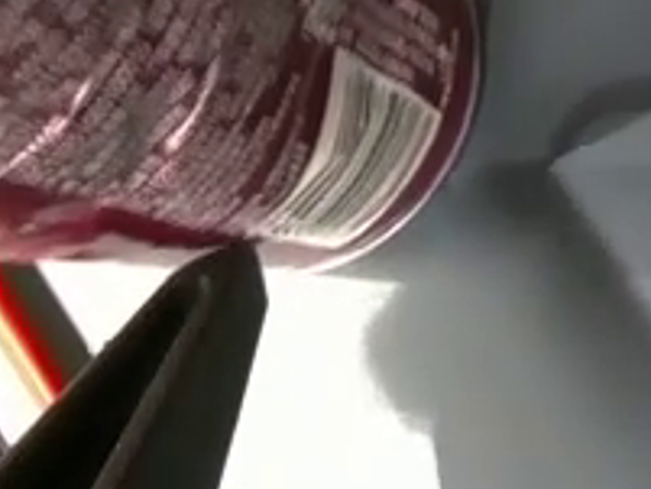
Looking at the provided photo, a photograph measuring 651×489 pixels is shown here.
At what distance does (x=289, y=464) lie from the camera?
0.185m

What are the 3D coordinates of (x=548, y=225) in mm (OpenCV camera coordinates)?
(37, -3, 175)

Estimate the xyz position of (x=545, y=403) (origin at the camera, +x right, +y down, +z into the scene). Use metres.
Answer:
(0.036, 0.026, 0.172)

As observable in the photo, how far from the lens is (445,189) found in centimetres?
18.1

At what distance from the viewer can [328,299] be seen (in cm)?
18.6

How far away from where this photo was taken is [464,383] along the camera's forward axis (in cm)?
17.7

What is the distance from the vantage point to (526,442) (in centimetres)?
17.2

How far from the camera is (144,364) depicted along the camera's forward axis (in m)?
0.106

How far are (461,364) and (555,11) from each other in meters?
0.061

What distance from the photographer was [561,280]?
17.3 cm

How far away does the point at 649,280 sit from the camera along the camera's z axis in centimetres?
16.8

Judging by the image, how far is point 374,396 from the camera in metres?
0.182

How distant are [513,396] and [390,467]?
0.079 ft

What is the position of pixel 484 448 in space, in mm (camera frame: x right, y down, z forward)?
(26, 34, 174)

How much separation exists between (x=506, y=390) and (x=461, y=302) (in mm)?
17
